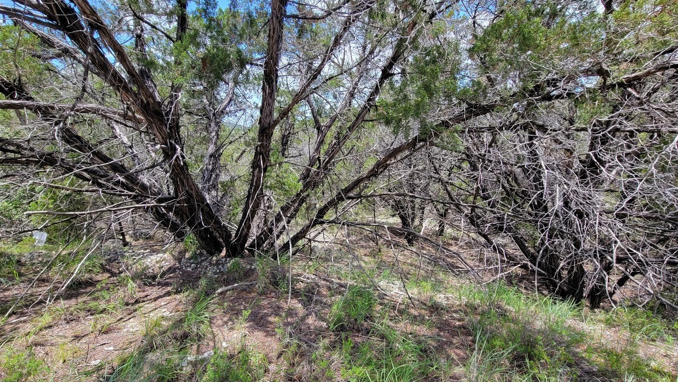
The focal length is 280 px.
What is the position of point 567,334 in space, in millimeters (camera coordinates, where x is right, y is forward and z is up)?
(1990, 2394, -1245)

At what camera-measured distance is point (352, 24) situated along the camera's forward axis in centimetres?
277

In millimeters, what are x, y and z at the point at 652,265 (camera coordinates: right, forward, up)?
(3072, 2680, -727)

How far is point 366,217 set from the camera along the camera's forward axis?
4400 mm

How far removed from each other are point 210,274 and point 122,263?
107 cm

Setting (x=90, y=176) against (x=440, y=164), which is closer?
(x=90, y=176)

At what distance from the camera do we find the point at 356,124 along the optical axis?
10.6 feet

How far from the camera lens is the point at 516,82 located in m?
2.58

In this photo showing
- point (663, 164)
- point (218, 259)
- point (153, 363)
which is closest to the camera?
point (153, 363)

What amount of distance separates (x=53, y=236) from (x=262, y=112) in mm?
2935

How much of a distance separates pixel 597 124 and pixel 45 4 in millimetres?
4472

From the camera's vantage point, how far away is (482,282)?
299cm

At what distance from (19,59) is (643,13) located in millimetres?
4847

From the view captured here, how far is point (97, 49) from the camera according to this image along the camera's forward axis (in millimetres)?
2103

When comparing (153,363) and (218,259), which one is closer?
(153,363)

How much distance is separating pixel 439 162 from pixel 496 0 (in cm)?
175

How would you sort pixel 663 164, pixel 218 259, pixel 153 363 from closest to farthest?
1. pixel 153 363
2. pixel 663 164
3. pixel 218 259

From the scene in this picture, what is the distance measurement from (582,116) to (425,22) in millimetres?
1751

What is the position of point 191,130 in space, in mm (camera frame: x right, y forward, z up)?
(-2164, 4240, 896)

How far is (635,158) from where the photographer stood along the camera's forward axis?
8.74 ft

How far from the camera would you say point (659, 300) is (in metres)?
2.98

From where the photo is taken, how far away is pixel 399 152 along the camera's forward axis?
2983 mm

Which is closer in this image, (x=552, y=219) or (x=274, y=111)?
(x=552, y=219)
